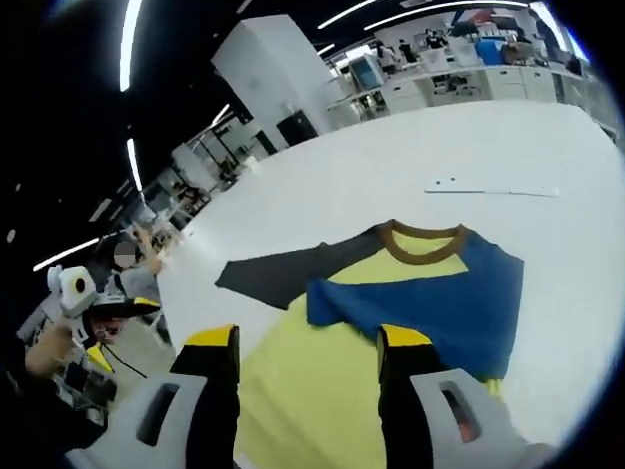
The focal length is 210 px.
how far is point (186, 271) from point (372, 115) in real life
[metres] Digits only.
3.85
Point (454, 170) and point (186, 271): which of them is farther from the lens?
point (186, 271)
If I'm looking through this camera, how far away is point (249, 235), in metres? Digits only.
0.65
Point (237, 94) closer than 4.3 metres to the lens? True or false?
True.
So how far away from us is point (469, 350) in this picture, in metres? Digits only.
0.15
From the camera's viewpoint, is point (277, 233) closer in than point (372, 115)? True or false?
True.
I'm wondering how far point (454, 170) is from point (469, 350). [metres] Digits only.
0.36
